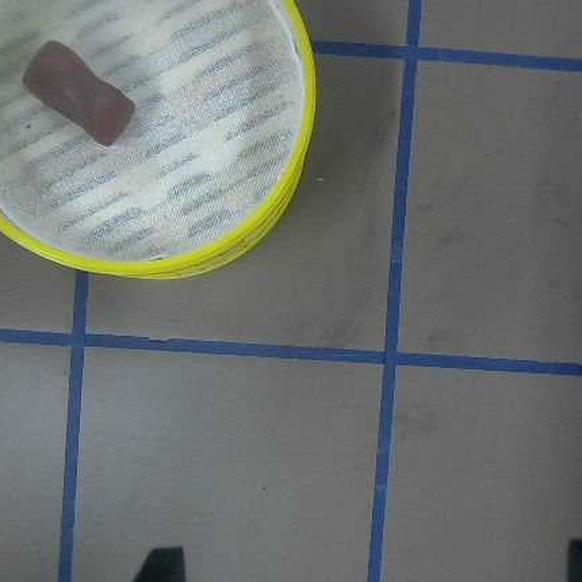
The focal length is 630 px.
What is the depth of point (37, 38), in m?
0.387
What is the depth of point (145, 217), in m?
0.398
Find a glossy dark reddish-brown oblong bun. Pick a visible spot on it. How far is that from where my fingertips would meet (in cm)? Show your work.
Where the fingertips would meet: pixel (372, 555), depth ≈ 16.0 cm
Glossy dark reddish-brown oblong bun: pixel (58, 77), depth ≈ 36.3 cm
Forward = object depth − fingertip depth = 36.3 − 16.0 = 20.3 cm
Right of the fingertips ≈ -16.9 cm
Down from the fingertips ≈ -20.2 cm
Straight-line distance = √(forward² + right² + down²) = √(20.3² + (-16.9)² + (-20.2)²) = 33.3 cm
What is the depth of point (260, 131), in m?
0.399
